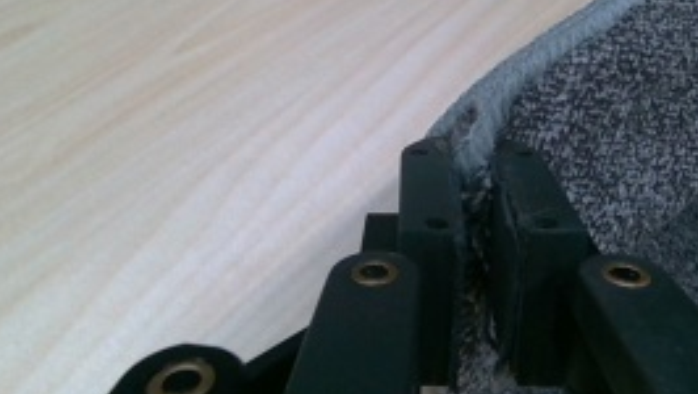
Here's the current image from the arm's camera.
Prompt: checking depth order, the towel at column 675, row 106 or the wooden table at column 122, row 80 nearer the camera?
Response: The towel is closer to the camera.

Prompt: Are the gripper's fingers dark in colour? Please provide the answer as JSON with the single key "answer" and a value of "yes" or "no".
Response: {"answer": "yes"}

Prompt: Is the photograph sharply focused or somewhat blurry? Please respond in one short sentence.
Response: The photograph is somewhat blurry.

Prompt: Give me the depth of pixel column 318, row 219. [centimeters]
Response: That's 21.1 centimeters.

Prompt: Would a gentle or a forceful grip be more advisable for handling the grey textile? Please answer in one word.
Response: Gentle

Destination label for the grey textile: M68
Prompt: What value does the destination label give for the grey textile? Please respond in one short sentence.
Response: The destination label gives the value M68.

